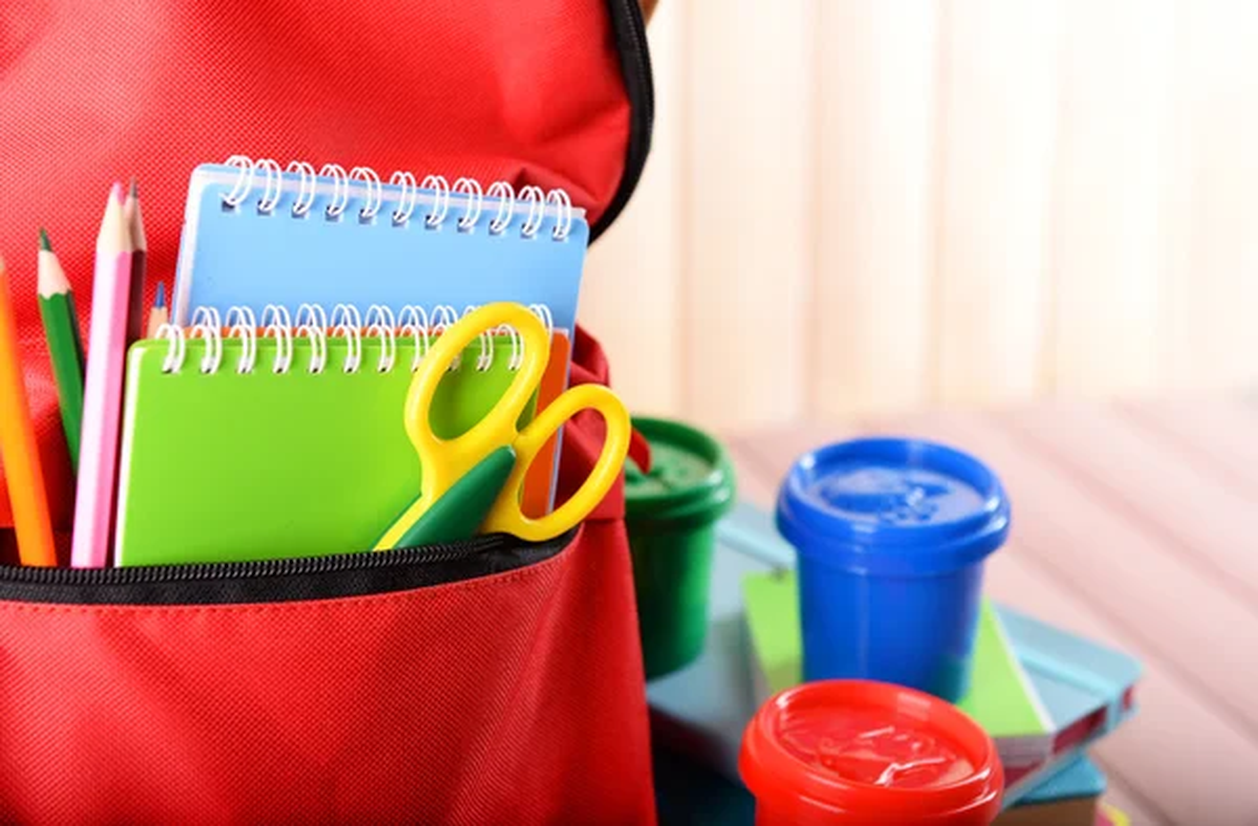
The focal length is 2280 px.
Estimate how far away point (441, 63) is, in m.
0.58
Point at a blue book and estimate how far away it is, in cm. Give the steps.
Location: (728, 669)
Edges: (653, 682), (1131, 694)
Span in the image = √((1131 - 653)² + (694 - 682)²) = 478 px
True span ≈ 15.0 cm
Distance = focal length · true span / span in the image = 2280 · 15.0 / 478 = 71.5 cm
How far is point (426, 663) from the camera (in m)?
0.55
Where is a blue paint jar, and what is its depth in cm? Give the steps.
Location: (892, 558)
Edges: (887, 439), (896, 682)
Span in the image = √((896 - 887)² + (682 - 439)²) = 243 px
True span ≈ 7.1 cm
Distance = focal length · true span / span in the image = 2280 · 7.1 / 243 = 66.6 cm
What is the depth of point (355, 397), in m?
0.53
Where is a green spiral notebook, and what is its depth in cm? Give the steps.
Location: (277, 445)
Edges: (122, 487), (508, 382)
Span in the image = √((508 - 122)² + (487 - 382)²) = 400 px
True span ≈ 9.3 cm
Distance = focal length · true span / span in the image = 2280 · 9.3 / 400 = 53.0 cm
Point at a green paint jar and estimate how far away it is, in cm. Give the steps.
Location: (676, 537)
Edges: (665, 674), (682, 424)
Span in the image = √((682 - 665)² + (674 - 424)²) = 251 px
True span ≈ 7.8 cm
Distance = focal length · true span / span in the image = 2280 · 7.8 / 251 = 70.9 cm
